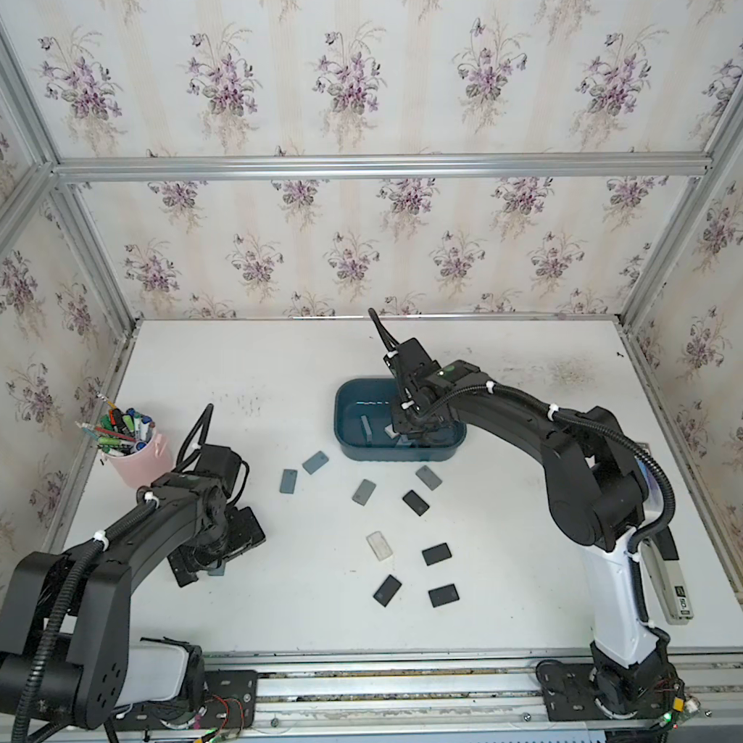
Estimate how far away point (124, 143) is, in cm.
93.7
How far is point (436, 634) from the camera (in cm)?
81.8
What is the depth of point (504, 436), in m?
0.647
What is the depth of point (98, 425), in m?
0.868
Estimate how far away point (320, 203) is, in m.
1.054
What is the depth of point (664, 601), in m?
0.823
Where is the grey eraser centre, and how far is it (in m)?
(365, 488), 0.949 m
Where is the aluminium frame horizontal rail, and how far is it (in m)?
(303, 167), 0.971 m
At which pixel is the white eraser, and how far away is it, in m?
(381, 550), 0.872 m
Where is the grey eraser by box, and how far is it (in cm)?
(432, 481), 96.2 cm
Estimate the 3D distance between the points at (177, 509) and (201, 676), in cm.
25.4
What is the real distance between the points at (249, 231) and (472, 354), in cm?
54.2
